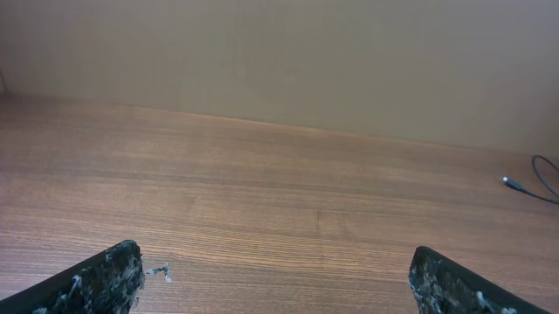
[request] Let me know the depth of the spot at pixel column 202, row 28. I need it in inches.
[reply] 21.0 inches
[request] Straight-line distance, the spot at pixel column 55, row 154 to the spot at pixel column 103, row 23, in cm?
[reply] 27.5 centimetres
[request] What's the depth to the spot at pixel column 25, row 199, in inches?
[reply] 13.0 inches
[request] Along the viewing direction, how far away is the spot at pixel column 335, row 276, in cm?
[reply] 29.7 centimetres
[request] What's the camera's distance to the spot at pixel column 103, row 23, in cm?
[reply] 53.0 centimetres
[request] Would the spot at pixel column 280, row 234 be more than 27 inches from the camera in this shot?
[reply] Nope
